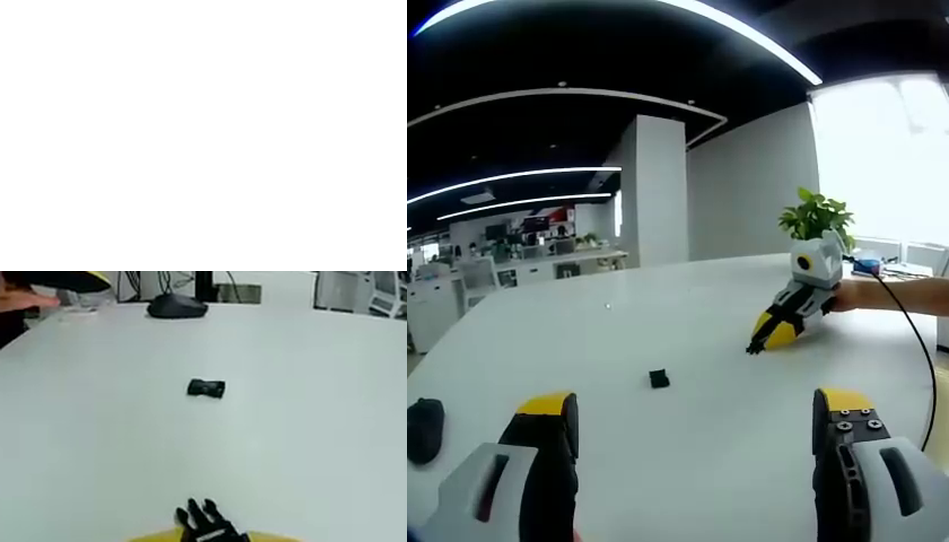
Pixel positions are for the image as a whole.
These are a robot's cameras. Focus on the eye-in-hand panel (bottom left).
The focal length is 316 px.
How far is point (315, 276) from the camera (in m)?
2.056
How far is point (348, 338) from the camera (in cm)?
47.0
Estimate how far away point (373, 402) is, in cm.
26.8
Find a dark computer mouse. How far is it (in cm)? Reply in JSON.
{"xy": [178, 306], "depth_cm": 50.7}
